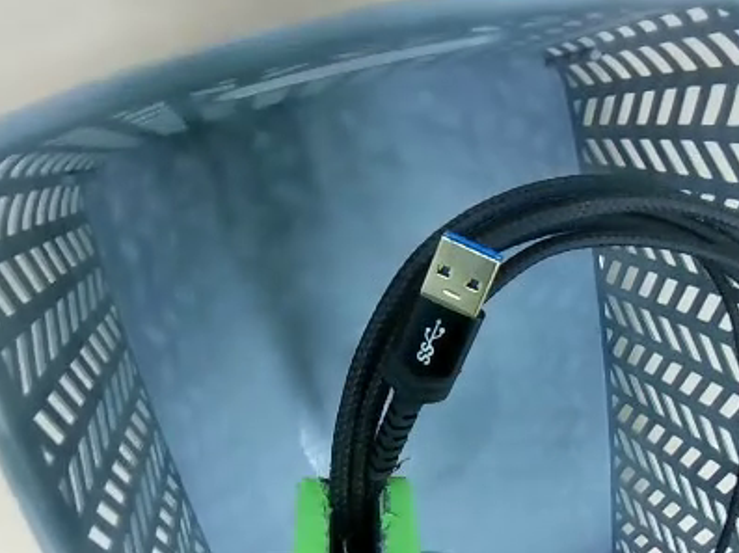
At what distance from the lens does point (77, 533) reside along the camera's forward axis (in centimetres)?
15.1

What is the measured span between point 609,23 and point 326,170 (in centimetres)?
12.2

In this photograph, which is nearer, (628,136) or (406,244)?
(628,136)

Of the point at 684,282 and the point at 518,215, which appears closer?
the point at 518,215

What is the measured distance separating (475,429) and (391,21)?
8.22 inches

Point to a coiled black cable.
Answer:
[403,375]

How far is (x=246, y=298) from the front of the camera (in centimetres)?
26.4

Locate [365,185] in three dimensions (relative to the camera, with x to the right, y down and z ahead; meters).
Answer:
(-0.001, -0.036, 0.265)

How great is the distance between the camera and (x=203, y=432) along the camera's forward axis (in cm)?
27.1

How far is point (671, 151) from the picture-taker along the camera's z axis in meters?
0.218

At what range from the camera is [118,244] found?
0.247 metres

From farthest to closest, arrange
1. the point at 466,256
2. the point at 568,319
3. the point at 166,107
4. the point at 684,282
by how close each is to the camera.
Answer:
the point at 568,319 → the point at 684,282 → the point at 166,107 → the point at 466,256

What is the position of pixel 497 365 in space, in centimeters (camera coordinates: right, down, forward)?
(5.7, 3.9, 29.4)

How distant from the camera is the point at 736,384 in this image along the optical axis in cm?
21.2

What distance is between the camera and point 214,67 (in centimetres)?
13.2

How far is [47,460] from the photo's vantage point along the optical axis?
0.147 meters

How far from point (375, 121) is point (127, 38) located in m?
0.102

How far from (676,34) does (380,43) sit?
0.336ft
